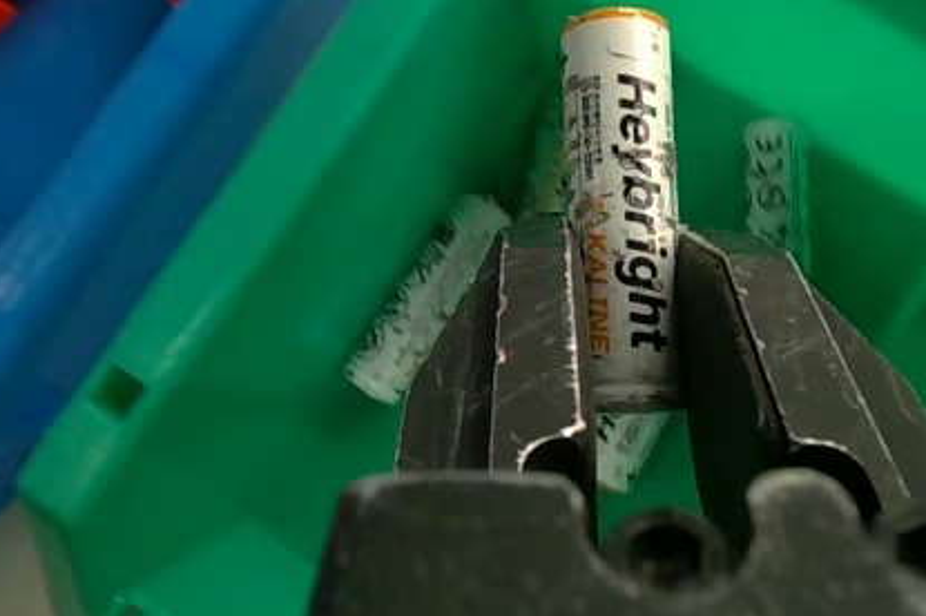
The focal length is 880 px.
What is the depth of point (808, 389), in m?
0.070
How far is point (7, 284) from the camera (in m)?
0.124
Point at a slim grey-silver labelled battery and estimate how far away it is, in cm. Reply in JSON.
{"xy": [619, 108], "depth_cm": 11.4}
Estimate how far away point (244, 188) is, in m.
0.116
